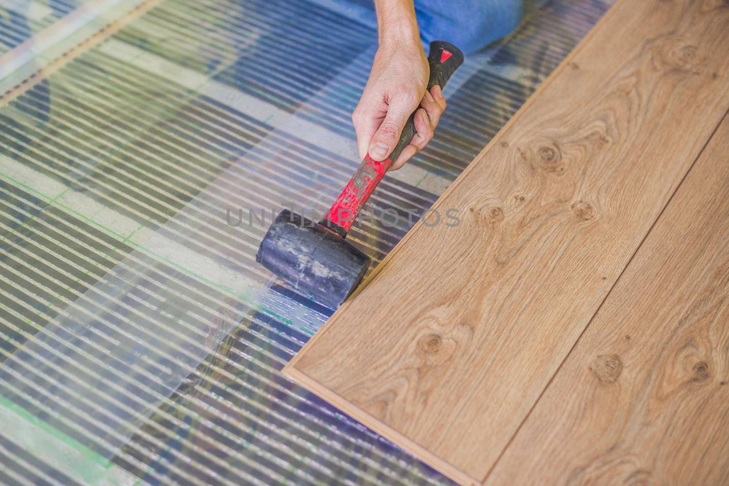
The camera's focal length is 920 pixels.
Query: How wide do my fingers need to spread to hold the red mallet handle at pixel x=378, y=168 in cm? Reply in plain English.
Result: A gripper closing on the red mallet handle at pixel x=378, y=168 needs an opening of about 2.9 cm.
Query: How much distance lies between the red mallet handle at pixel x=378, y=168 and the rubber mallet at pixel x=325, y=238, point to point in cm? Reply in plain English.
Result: The distance separating the red mallet handle at pixel x=378, y=168 and the rubber mallet at pixel x=325, y=238 is roughly 9.0 cm.
